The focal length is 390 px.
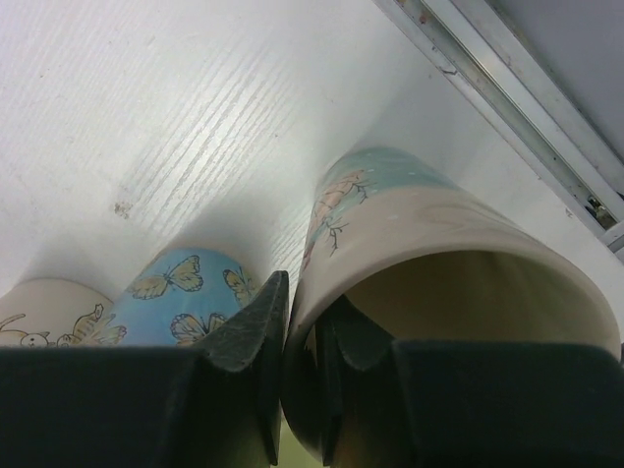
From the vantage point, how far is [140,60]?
0.202 metres

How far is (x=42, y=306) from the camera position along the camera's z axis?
0.236 m

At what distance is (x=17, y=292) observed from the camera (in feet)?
0.813

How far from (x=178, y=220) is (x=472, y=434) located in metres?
0.232

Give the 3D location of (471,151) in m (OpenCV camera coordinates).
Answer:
(0.090, -0.046, 0.218)

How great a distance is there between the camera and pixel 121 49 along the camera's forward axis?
0.656 feet

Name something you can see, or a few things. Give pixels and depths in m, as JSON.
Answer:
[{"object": "blue butterfly mug", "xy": [184, 293], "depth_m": 0.196}]

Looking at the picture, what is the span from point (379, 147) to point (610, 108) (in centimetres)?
14.8

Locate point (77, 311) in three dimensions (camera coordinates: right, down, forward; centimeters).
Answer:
(-15.0, 4.9, 24.4)

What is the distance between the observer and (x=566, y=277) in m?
0.098

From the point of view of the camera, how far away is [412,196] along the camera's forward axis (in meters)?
0.126

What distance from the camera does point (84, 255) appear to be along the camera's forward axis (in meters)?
0.252

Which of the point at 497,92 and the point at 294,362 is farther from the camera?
the point at 497,92

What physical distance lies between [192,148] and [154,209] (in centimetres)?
4.7

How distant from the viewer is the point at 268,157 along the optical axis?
0.729 ft

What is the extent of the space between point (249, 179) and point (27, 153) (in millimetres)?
132

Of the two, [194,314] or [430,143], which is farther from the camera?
[430,143]

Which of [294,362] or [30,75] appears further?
[30,75]
